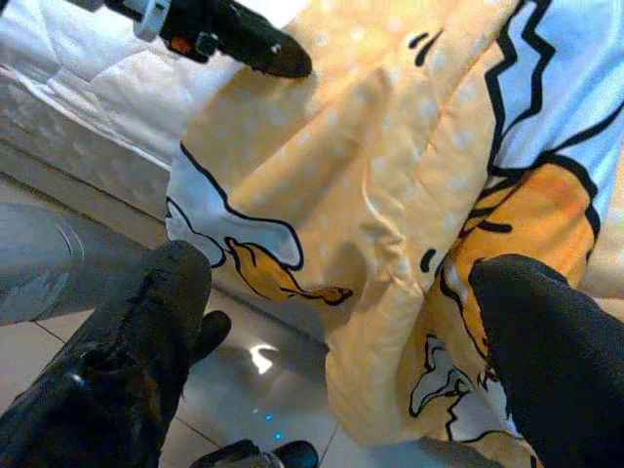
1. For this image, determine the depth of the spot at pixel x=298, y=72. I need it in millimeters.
286 mm
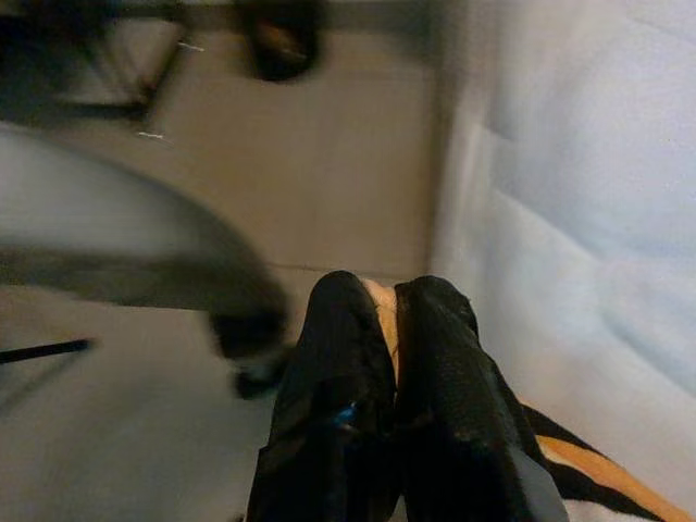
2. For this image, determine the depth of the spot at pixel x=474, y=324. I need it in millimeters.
85 mm
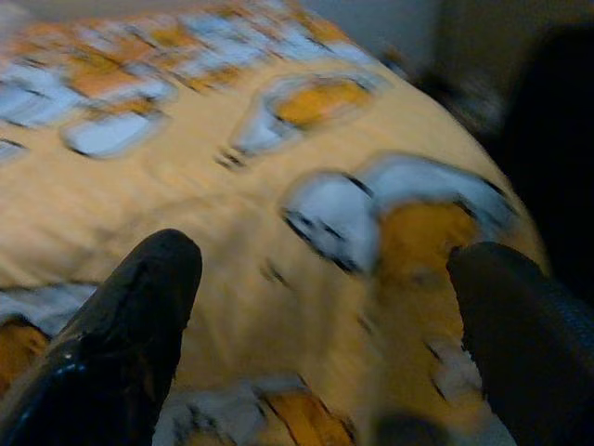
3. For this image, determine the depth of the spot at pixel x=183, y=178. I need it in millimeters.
401 mm
